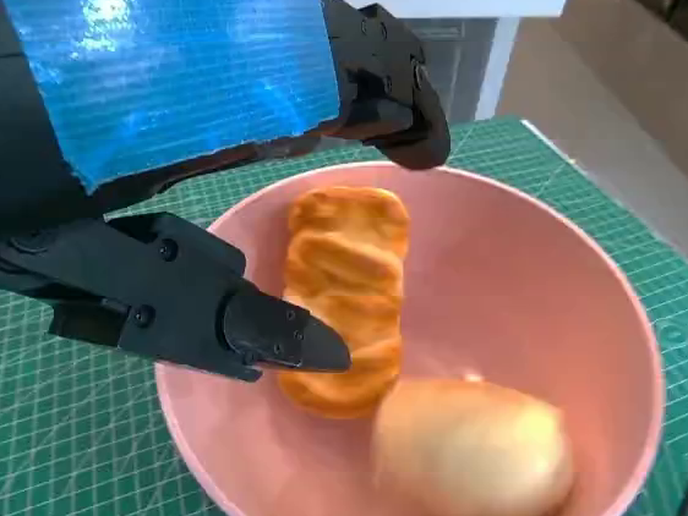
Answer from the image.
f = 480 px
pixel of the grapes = not visible
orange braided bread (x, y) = 344,292
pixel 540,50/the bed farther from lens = bed not found
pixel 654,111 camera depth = 1778 mm
